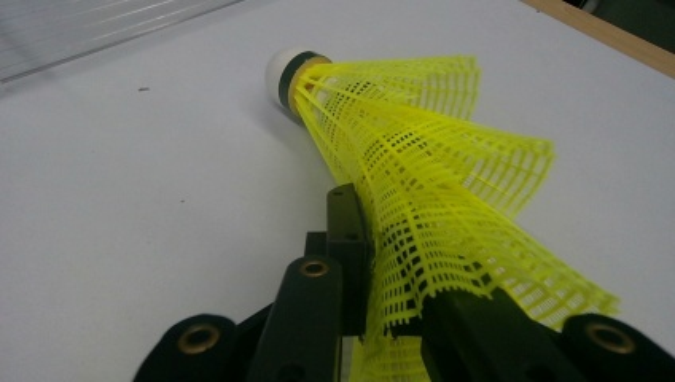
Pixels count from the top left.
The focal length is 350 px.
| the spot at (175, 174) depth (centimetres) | 13 |
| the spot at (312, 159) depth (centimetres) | 14 |
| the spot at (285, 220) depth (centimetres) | 13 |
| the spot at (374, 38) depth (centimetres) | 20 |
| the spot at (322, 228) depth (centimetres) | 13 |
